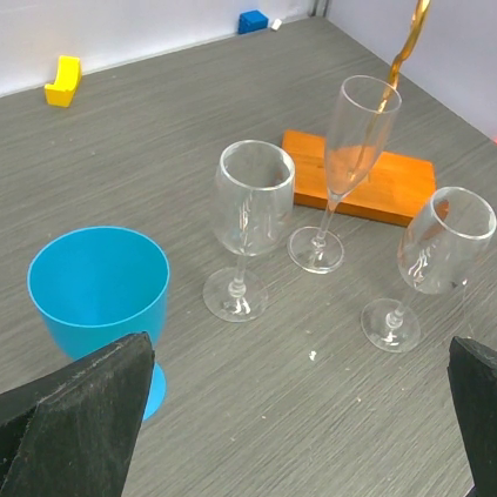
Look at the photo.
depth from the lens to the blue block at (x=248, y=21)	86 centimeters
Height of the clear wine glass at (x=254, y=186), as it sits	18 centimeters
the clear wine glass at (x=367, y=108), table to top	21 centimeters
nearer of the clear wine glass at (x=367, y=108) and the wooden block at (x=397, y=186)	the clear wine glass
